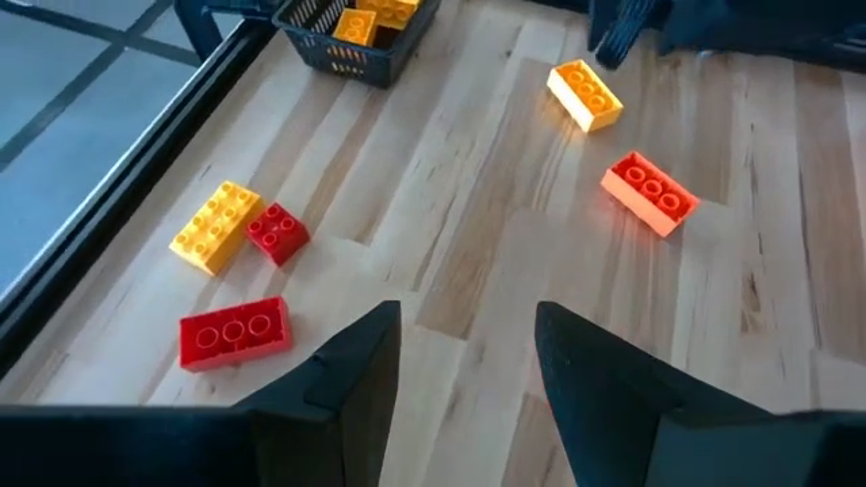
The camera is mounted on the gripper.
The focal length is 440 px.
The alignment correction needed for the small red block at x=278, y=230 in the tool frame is 12.5 cm left and 4.0 cm down.
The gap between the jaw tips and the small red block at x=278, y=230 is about 24.2 cm.
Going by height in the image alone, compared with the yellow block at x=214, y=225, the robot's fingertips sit lower.
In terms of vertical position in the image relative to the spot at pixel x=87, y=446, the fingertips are further up.
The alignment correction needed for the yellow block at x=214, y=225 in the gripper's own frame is 17.0 cm left and 3.6 cm down.
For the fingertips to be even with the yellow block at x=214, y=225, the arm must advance 20.2 cm.
